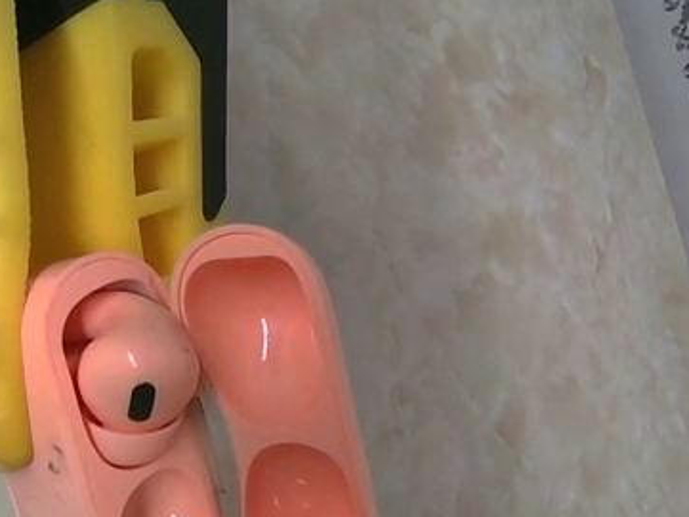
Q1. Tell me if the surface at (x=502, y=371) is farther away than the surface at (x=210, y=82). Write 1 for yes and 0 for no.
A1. 1

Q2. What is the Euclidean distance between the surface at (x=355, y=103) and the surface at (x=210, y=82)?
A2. In the real scene, the surface at (x=355, y=103) and the surface at (x=210, y=82) are separated by 367mm, point to point.

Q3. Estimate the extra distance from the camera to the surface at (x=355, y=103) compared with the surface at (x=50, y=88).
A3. The extra depth of the surface at (x=355, y=103) over the surface at (x=50, y=88) is 372mm.

